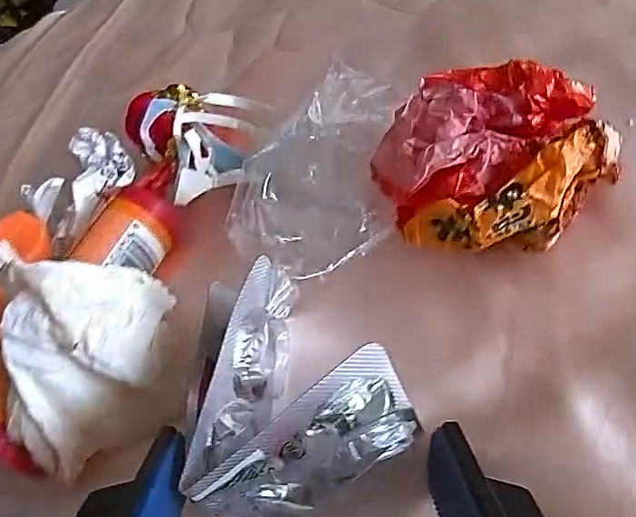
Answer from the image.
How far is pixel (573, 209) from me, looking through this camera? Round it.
Roughly 14 cm.
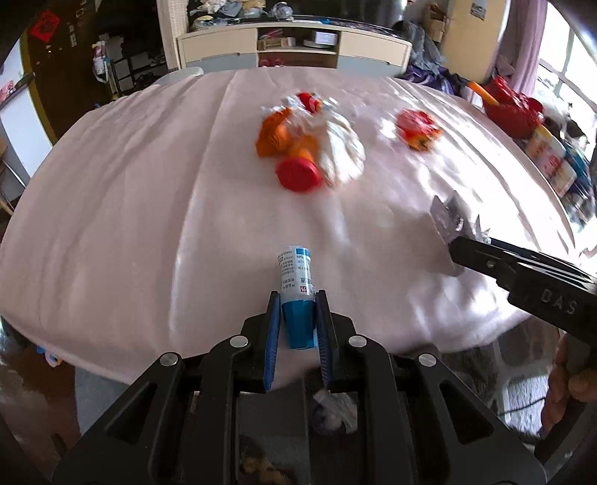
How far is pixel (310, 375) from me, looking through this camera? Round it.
Roughly 11 cm.
